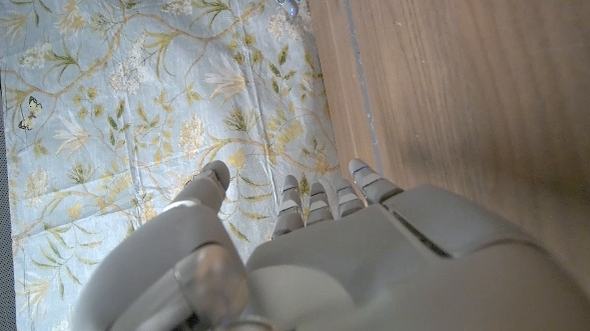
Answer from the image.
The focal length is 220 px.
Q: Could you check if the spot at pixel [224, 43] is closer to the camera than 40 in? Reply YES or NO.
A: YES
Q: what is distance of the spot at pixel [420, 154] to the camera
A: Its depth is about 7 in.
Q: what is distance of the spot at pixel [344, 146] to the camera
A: 18 in from the camera.
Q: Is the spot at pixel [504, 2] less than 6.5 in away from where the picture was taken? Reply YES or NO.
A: YES
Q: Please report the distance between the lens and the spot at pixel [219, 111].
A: 20 in or so.
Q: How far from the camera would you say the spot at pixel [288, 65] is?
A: Approximately 21 in.
